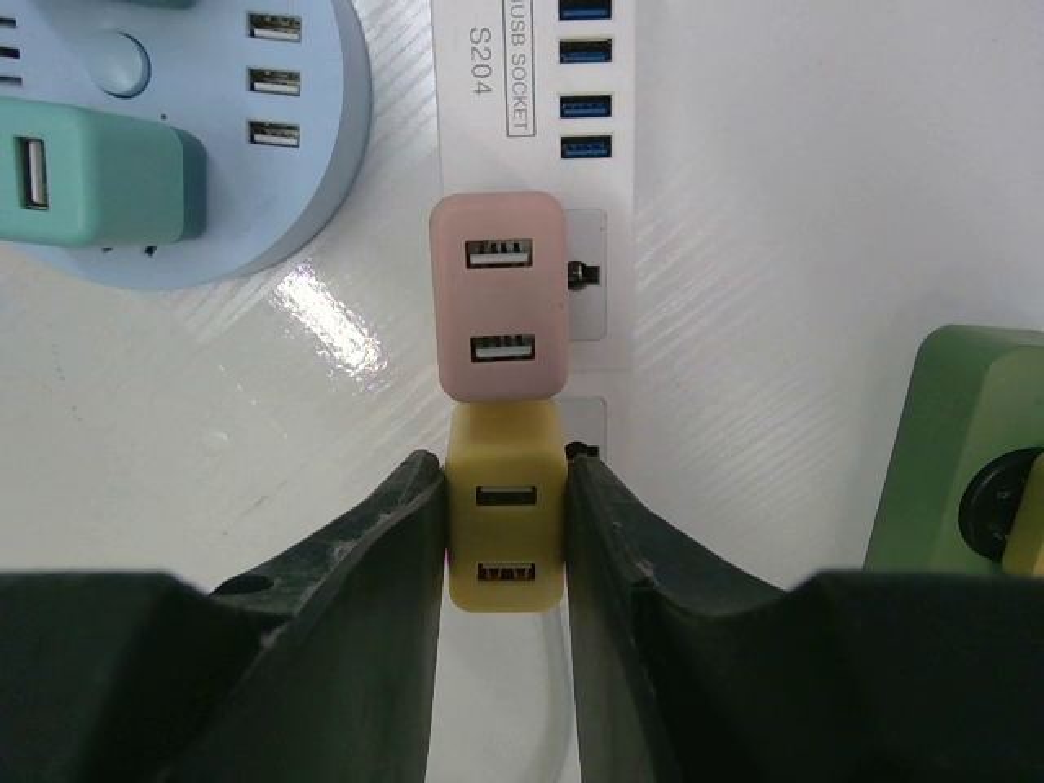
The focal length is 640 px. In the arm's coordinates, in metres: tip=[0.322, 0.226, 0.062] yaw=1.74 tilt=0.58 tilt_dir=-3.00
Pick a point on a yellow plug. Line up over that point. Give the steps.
Yellow plug: at (506, 460)
Spot straight below the gripper: (506, 466)
Error right in the image ≈ 0.001 m
Error up in the image ≈ 0.009 m
Image right, in the arm's axes = (cos(yaw), sin(yaw)) = (cos(1.74), sin(1.74)) = (-0.168, 0.986)
Image up, in the arm's axes = (-sin(yaw), cos(yaw)) = (-0.986, -0.168)
Move = error right · image right + error up · image up = 0.001 · (-0.168, 0.986) + 0.009 · (-0.986, -0.168) = (-0.009, -0.001) m
New position = tip + move = (0.322, 0.226) + (-0.009, -0.001) = (0.313, 0.225) m
Distance to move = √((-0.009)² + (-0.001)²) = 0.009 m
Already lined up (within 0.02 m)? 0.009 < 0.02, so yes
